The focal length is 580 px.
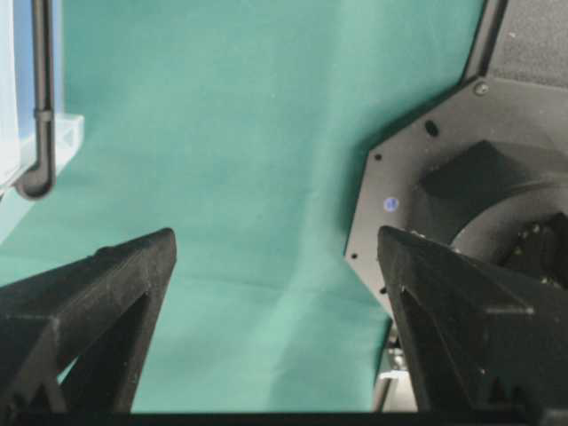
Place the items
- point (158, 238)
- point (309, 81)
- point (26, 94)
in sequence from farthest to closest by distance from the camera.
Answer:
point (309, 81), point (26, 94), point (158, 238)

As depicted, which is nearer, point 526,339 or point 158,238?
point 526,339

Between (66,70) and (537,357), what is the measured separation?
0.367m

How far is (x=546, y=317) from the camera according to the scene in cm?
9.0

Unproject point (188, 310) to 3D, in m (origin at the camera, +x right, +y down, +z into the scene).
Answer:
(-0.075, 0.072, 0.467)

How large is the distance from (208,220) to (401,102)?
163mm

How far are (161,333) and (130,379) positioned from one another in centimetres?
35.8

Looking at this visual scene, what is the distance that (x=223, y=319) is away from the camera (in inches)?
18.59

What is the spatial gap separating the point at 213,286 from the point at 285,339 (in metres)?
0.078

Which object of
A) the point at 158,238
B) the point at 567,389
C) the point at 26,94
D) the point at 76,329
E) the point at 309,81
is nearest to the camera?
the point at 567,389

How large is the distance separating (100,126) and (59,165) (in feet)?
0.148

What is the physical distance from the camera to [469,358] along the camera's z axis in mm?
106

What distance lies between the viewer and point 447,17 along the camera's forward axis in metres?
0.370

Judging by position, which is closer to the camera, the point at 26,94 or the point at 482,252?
the point at 26,94

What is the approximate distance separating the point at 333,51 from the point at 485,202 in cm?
13.8

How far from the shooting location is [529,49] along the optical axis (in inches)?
14.69

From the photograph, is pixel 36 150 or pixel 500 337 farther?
pixel 36 150

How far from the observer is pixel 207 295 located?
18.19 inches

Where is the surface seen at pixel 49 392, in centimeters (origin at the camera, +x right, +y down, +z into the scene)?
(-3.8, 2.8, 9.5)

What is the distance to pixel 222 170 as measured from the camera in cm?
41.5

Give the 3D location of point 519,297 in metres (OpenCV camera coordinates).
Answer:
(0.041, 0.013, 0.098)

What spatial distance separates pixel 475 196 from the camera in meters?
0.364

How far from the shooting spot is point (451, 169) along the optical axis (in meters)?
0.391
